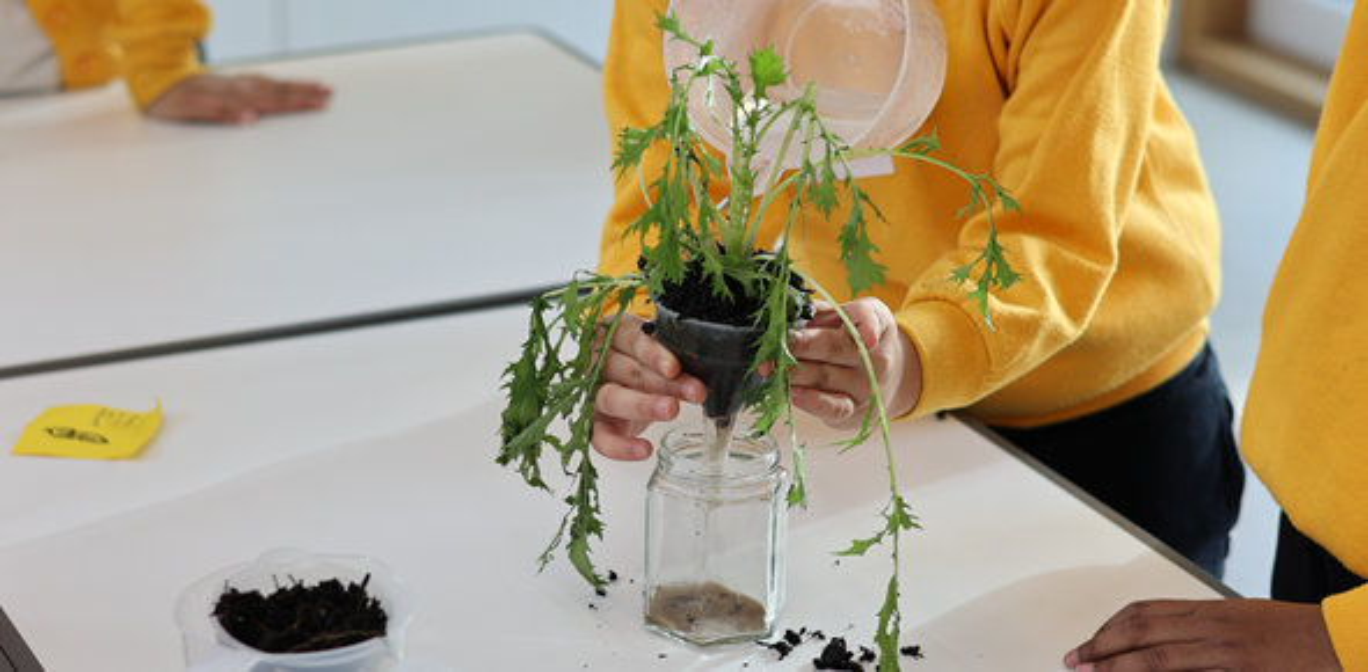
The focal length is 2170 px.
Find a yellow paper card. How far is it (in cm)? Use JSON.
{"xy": [89, 432], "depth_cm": 125.8}
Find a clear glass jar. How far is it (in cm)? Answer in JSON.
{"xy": [715, 538], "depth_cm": 107.9}
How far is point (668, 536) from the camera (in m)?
1.084
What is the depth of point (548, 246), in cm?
156.8
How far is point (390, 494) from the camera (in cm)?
120.4
